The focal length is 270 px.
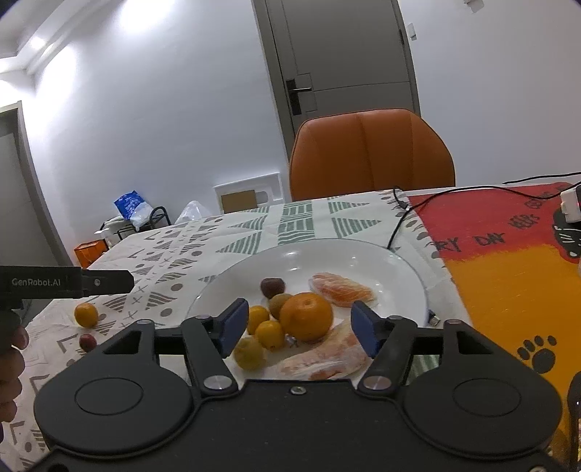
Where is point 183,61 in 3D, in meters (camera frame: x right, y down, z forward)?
(-0.757, -1.182, 1.387)

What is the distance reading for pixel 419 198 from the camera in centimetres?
45.7

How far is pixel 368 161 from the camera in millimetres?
750

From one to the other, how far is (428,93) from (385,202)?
4.070 feet

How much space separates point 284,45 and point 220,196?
1073mm

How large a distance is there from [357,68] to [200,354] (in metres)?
1.721

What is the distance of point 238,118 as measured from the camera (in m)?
1.570

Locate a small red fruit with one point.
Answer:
[87,341]

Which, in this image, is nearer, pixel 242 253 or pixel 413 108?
pixel 242 253

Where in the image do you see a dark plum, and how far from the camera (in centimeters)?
[272,286], 26.8 centimeters

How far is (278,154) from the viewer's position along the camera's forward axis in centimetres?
165.6

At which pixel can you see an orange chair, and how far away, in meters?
(370, 156), 0.747 meters

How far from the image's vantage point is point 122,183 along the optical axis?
1.813 meters

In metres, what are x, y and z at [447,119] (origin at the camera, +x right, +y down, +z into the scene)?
(0.751, -0.606, 1.118)

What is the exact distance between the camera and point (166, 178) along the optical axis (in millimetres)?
1779

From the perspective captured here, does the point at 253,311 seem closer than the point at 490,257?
Yes

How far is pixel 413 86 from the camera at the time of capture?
137.7 centimetres

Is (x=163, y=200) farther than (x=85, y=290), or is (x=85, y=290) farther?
(x=163, y=200)

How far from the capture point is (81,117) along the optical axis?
1554 millimetres

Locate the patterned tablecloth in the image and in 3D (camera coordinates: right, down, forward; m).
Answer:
(173, 251), at (-0.222, 0.019, 0.448)

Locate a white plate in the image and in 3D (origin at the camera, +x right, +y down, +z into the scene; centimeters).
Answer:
[363, 254], at (6.5, 1.5, 26.7)

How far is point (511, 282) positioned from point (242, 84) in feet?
5.588
